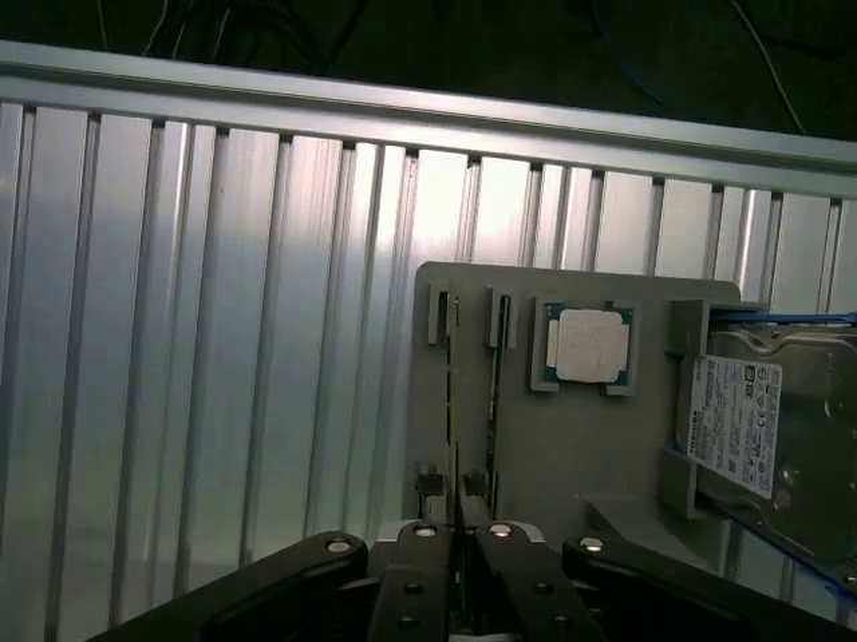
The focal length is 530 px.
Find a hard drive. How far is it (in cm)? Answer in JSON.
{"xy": [749, 428], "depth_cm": 25.1}
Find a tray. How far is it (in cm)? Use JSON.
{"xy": [588, 455], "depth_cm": 32.5}
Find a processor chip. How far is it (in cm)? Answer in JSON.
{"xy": [591, 347], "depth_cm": 31.2}
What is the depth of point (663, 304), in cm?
32.7
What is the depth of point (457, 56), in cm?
109.7
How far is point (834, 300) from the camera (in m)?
0.340
